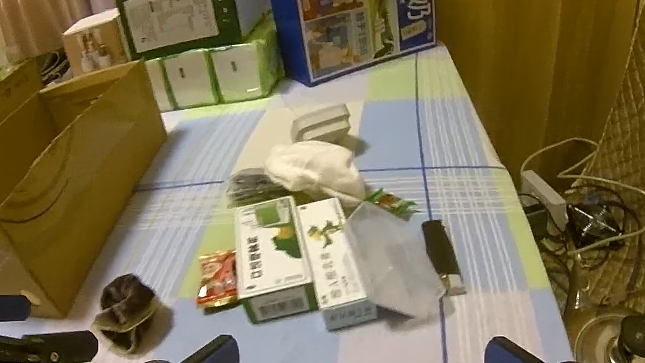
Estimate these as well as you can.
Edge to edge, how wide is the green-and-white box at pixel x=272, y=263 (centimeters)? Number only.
5.6
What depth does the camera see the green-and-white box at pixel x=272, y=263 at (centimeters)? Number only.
32.5
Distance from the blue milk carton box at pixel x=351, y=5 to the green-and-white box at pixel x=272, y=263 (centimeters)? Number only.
47.7
